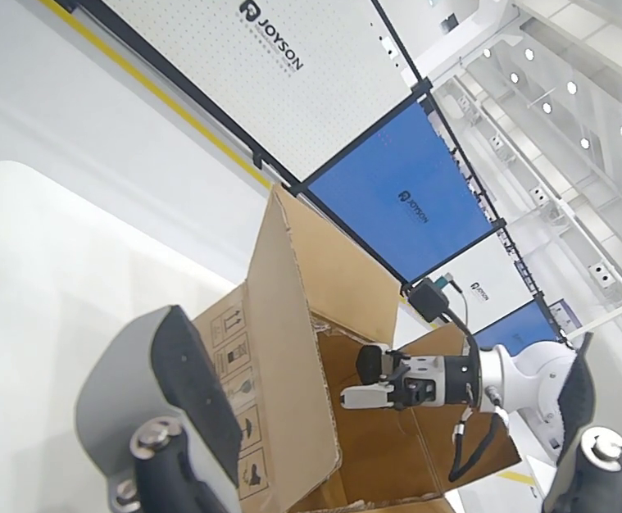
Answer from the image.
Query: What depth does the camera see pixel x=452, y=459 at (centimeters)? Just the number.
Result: 42.4
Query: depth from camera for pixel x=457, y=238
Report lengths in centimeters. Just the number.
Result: 324.0
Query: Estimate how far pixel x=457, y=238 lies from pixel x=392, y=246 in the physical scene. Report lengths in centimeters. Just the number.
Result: 56.1
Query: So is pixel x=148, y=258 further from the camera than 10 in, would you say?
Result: yes
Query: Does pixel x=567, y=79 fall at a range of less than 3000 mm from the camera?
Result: no
